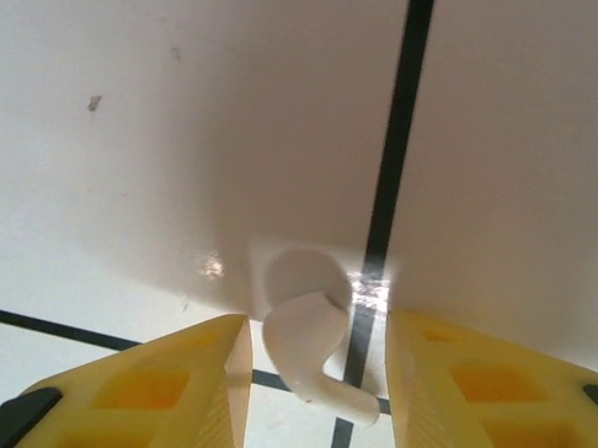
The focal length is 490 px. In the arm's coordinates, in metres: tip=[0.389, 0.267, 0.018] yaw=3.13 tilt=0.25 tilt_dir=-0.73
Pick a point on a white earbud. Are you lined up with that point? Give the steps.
White earbud: at (303, 340)
Going straight down, the gripper lands at: (318, 337)
Gap right in the picture: about -0.002 m
Gap up in the picture: about 0.001 m
Picture right, in the arm's axes = (cos(yaw), sin(yaw)) = (cos(3.13), sin(3.13)) = (-1.000, 0.012)
Picture up, in the arm's axes = (-sin(yaw), cos(yaw)) = (-0.012, -1.000)
Move = gap right * picture right + gap up * picture up = -0.002 * (-1.000, 0.012) + 0.001 * (-0.012, -1.000) = (0.002, -0.001) m
New position = tip + move = (0.389, 0.267) + (0.002, -0.001) = (0.391, 0.266) m
Distance to move = sqrt(0.002^2 + (-0.001)^2) = 0.002 m
Lined up (within 0.02 m)? 0.002 < 0.02, so yes
